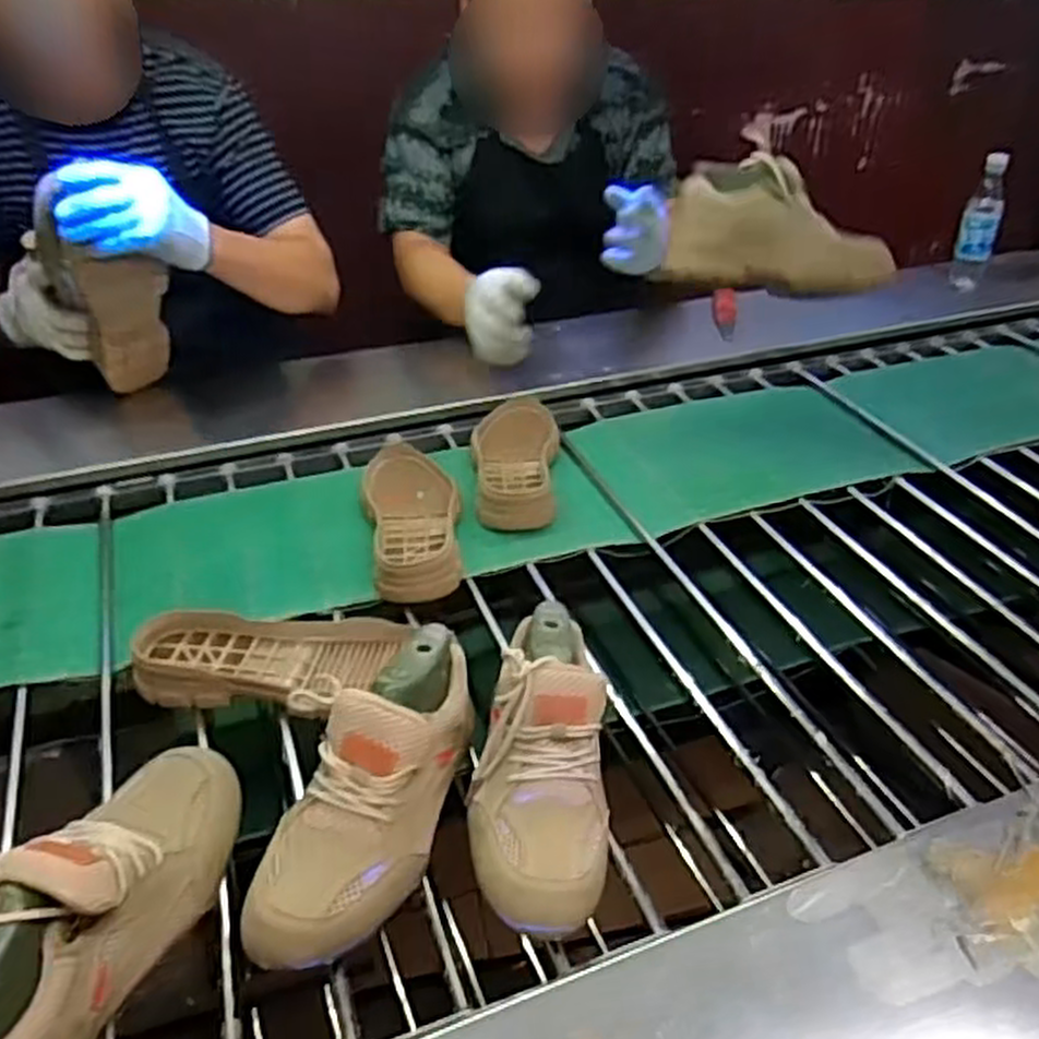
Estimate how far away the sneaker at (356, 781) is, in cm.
61.7
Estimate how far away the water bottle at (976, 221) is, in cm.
148.7
